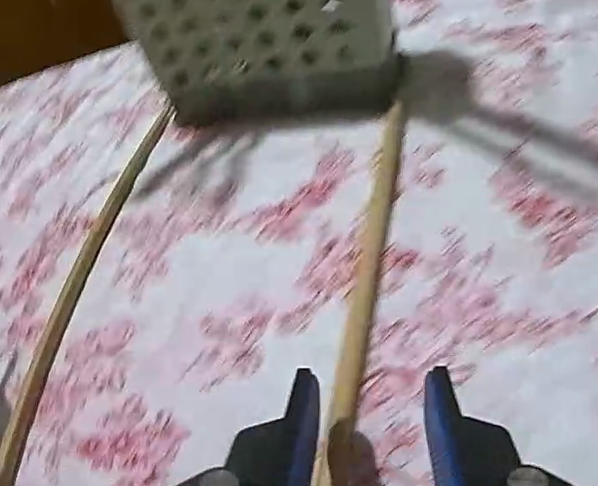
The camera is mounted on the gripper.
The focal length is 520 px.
Compare the depth of the spot at pixel (66, 285) and the spot at pixel (68, 446); which is closer to the camera?
Answer: the spot at pixel (68, 446)
Compare the depth of the spot at pixel (262, 352) and the spot at pixel (220, 251); which is closer to the camera?
Answer: the spot at pixel (262, 352)
Depth reading at the spot at pixel (24, 405)? Answer in mm.
Answer: 185 mm
distance from camera to the spot at pixel (347, 203)? Answer in mm.
Answer: 208 mm
